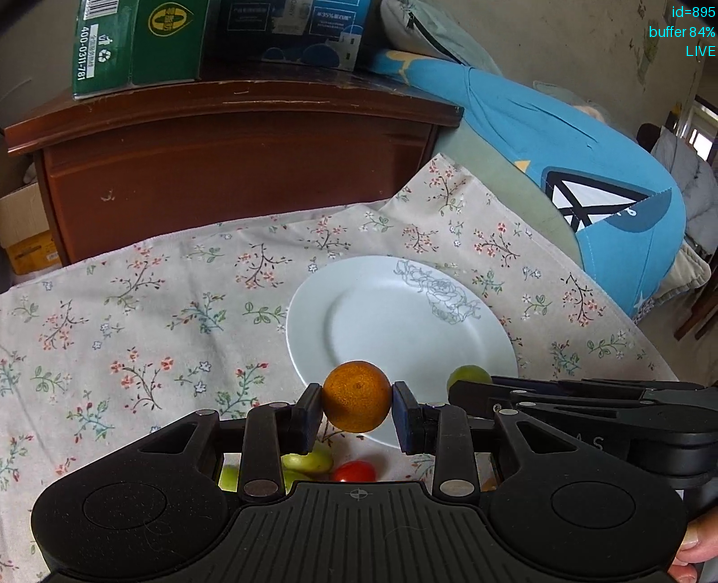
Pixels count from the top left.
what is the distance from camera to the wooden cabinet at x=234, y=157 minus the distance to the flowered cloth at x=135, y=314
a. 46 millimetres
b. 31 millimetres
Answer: a.
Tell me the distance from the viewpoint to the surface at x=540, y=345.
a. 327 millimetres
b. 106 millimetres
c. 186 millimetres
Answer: a.
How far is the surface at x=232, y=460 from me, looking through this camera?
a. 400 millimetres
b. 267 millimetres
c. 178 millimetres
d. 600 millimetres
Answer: c.
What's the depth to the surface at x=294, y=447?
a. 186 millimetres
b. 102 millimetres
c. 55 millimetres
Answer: b.
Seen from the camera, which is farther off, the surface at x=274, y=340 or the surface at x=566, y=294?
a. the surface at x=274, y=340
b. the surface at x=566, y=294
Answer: b.
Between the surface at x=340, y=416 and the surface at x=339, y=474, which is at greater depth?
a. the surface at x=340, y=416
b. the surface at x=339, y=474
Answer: b.
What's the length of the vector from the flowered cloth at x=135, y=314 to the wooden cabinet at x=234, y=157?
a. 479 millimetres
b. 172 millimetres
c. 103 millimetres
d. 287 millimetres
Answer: b.
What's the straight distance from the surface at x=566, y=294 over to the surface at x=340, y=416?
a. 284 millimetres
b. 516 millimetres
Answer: a.
